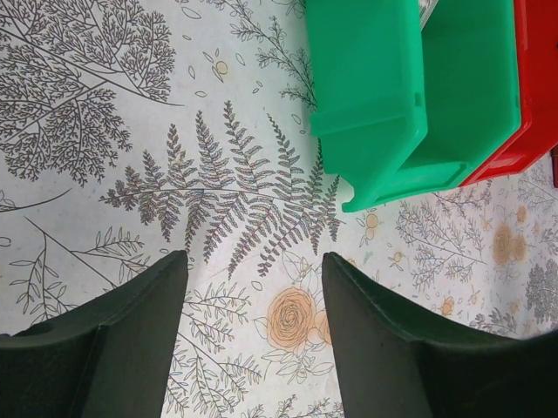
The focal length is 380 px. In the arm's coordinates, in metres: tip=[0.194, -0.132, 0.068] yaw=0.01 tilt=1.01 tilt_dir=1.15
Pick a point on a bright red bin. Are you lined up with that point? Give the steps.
Bright red bin: at (547, 19)
Spot straight below the gripper: (190, 248)
Gap right in the image ≈ 0.291 m
Gap up in the image ≈ 0.182 m
Image right, in the arm's axes = (cos(yaw), sin(yaw)) = (cos(0.01), sin(0.01)) = (1.000, 0.010)
Image up, in the arm's axes = (-sin(yaw), cos(yaw)) = (-0.010, 1.000)
Move = gap right × image right + gap up × image up = 0.291 × (1.000, 0.010) + 0.182 × (-0.010, 1.000) = (0.289, 0.185) m
Goal = tip + move = (0.194, -0.132) + (0.289, 0.185) = (0.483, 0.053) m
Distance to move = √(0.289² + 0.185²) = 0.343 m
Lined up (within 0.02 m)? 0.343 ≥ 0.02, so no
